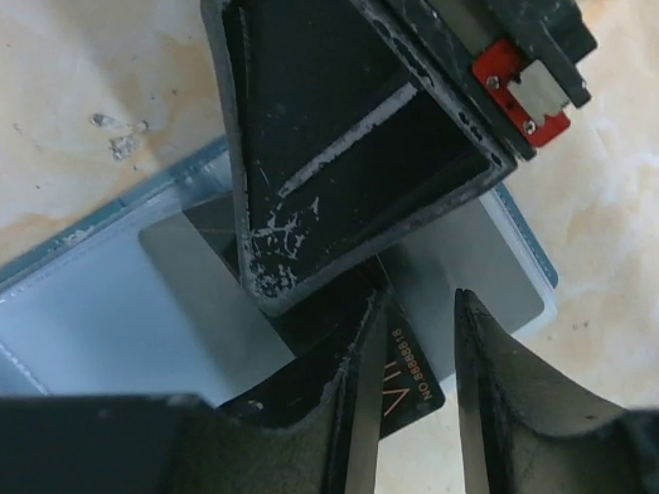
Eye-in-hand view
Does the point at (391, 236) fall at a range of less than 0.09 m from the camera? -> no
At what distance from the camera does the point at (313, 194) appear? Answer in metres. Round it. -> 0.12
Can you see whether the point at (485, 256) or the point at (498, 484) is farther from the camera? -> point at (485, 256)
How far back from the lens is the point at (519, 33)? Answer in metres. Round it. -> 0.08
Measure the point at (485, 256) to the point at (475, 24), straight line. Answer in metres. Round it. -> 0.09
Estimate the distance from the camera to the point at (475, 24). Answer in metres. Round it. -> 0.09
